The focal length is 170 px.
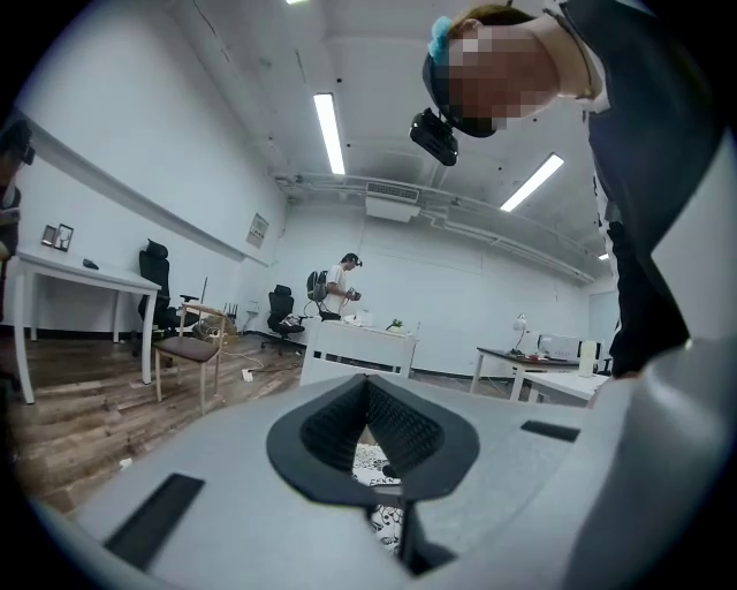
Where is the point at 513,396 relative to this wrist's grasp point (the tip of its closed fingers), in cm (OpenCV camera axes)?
(116.6, 79.0, 90.9)

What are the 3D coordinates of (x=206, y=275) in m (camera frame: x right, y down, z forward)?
(-2.273, -0.230, 1.945)

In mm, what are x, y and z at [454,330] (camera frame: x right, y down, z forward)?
(1665, 724, 3054)

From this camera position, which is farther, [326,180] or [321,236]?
[321,236]

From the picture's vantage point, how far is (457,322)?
3072 mm

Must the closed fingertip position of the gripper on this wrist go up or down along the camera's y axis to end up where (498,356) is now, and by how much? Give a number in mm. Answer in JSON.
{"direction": "down", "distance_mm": 537}

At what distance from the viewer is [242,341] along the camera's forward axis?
2.444m

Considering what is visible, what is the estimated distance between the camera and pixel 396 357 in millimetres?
574

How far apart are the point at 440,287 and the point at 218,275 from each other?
3805 mm

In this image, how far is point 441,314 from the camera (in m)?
3.106

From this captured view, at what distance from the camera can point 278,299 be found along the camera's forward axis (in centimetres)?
291.3

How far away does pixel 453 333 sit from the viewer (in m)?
3.047

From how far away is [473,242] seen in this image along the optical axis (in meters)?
3.242

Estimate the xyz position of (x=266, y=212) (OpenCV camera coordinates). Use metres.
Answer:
(-1.846, -1.470, 2.779)

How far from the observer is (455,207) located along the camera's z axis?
300.0 cm

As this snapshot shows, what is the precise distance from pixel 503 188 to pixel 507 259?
5.007 ft

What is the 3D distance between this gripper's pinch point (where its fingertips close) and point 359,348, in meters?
0.487

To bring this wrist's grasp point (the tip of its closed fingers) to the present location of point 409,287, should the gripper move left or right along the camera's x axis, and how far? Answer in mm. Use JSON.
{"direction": "right", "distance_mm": 792}

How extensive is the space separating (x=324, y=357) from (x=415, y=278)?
2.897 m

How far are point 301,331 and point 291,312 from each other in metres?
0.571

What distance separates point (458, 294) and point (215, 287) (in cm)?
420.0

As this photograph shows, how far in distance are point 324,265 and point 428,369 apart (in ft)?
9.199

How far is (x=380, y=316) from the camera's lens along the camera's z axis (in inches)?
123.80

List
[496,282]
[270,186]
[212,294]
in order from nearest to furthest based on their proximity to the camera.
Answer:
1. [212,294]
2. [270,186]
3. [496,282]

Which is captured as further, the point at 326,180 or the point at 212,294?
the point at 326,180

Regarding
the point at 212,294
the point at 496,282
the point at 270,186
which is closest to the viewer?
the point at 212,294

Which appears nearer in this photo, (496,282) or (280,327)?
(280,327)
